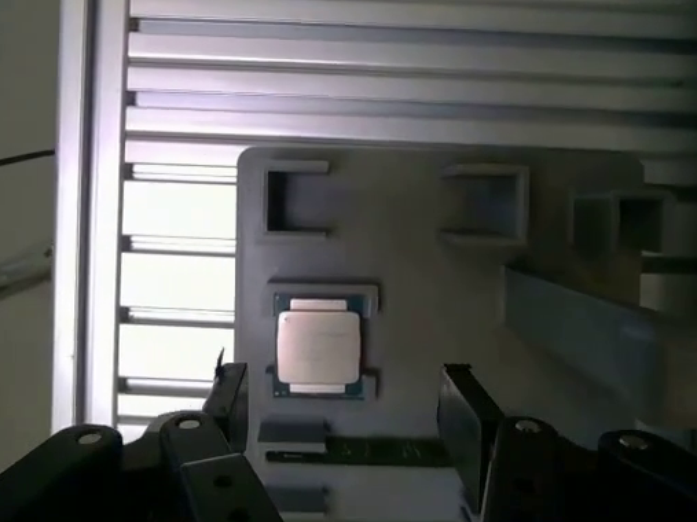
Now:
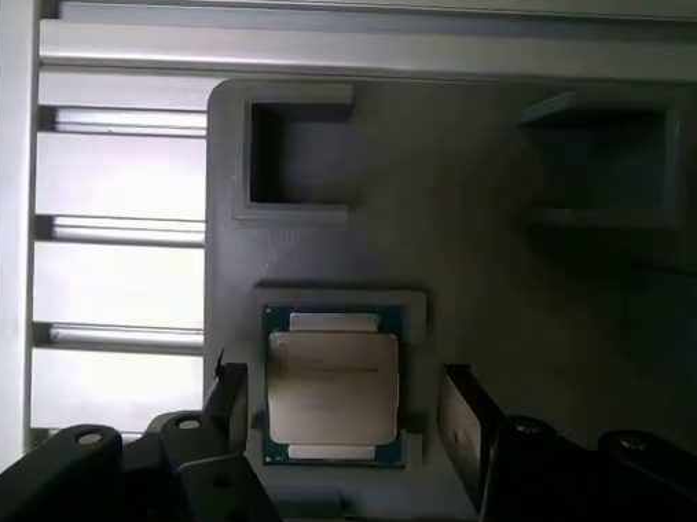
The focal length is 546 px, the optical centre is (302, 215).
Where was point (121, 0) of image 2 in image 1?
[179, 93]
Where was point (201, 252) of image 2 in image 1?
[233, 259]
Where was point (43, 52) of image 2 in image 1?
[127, 128]
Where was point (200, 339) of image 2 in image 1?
[232, 318]
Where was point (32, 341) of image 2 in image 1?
[119, 319]
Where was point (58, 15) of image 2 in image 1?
[137, 103]
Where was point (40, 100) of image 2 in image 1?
[125, 159]
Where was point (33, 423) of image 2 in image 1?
[120, 373]
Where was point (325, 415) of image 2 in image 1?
[313, 364]
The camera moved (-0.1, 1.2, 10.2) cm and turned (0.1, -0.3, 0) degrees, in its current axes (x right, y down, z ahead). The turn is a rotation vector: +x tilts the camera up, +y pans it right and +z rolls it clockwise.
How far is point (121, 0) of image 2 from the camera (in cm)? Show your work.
Match in image 1: (179, 93)
Lens distortion: small
With the camera's turn undone = (179, 93) rotated by (-0.1, 0.3, 0) degrees = (182, 94)
Disparity in y = 94 - 0 = 94 px
Pixels from centre = 94 - 215 = -121 px
Depth = (focal length * move down - pixels from centre * move ahead) / disparity = (546 * 1.2 - (-121) * 10.2) / 94 = (655.2 - (-1234.2)) / 94 = 1889.4 / 94 = 20.1 cm
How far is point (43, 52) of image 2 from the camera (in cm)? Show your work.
Match in image 1: (127, 128)
Lens distortion: small
With the camera's turn undone = (127, 128) rotated by (-0.1, 0.3, 0) degrees = (130, 129)
Disparity in x = 130 - 43 = 87 px
Pixels from centre = 130 - 302 = -172 px
Depth = (focal length * move right - pixels from centre * move ahead) / disparity = (546 * (-0.1) - (-172) * 10.2) / 87 = (-54.6 - (-1754.4)) / 87 = 1699.8 / 87 = 19.5 cm
